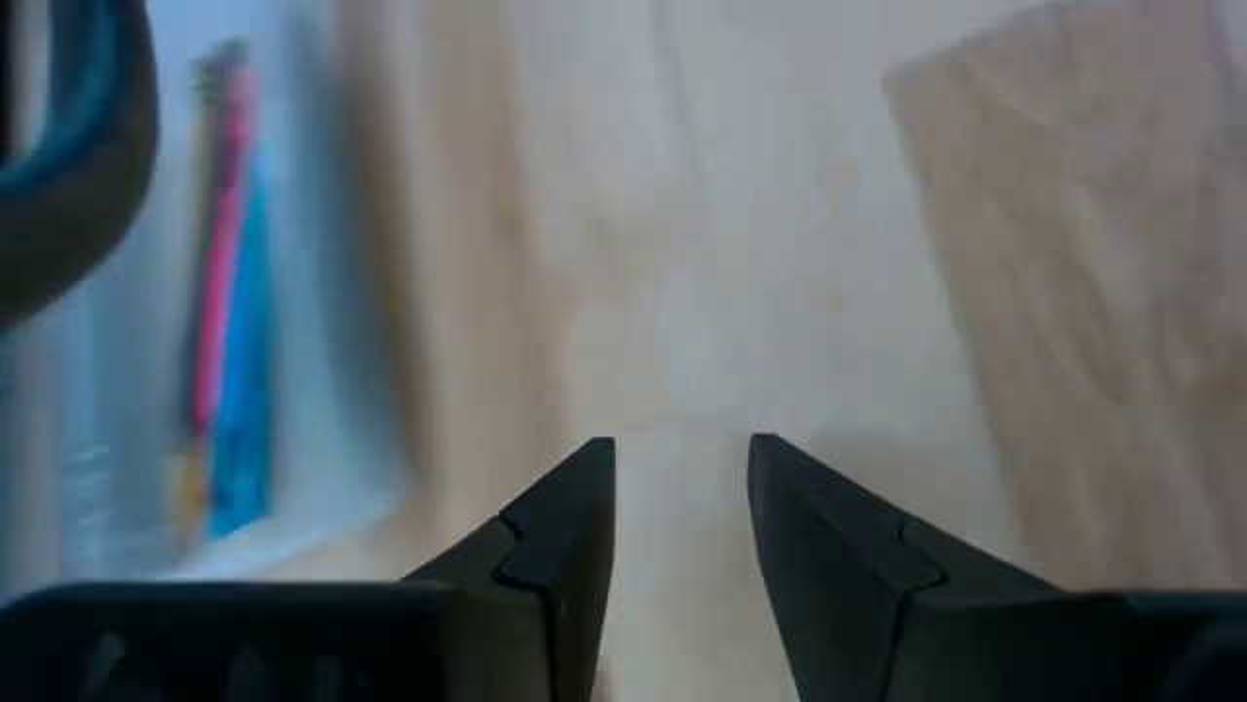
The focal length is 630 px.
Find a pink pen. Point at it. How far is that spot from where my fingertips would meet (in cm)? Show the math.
Where the fingertips would meet: at (686, 468), depth: about 11.0 cm
Pink pen: at (226, 201), depth: about 22.0 cm
Forward = object depth - fingertip depth = 22.0 - 11.0 = 11.0 cm
Right of the fingertips: about -15.1 cm
Down from the fingertips: about -7.4 cm
Straight-line distance = sqrt(forward^2 + right^2 + down^2) = sqrt(11.0^2 + (-15.1)^2 + (-7.4)^2) = 20.1 cm
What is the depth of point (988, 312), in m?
0.11
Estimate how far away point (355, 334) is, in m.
0.18
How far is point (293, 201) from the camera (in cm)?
17.2
